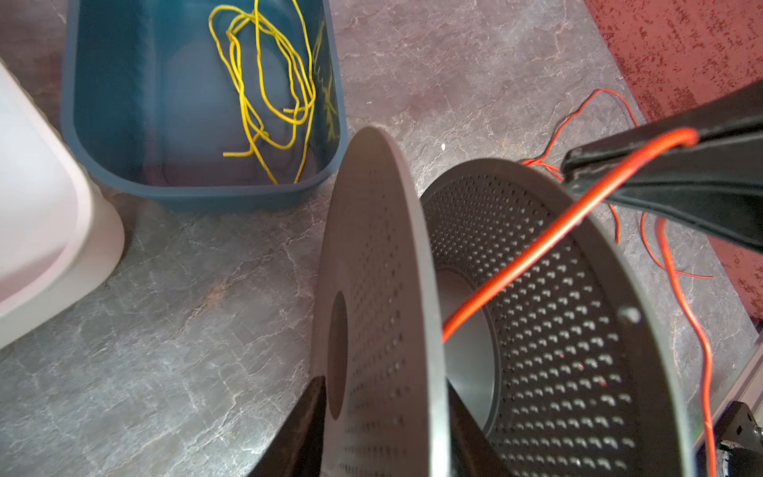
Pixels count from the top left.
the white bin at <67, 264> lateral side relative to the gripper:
left
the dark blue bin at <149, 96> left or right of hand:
left
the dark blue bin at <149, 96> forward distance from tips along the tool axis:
19 cm
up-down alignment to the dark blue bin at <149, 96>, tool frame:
up by 9 cm
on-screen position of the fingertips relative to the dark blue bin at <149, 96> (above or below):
below
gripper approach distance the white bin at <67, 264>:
6 cm
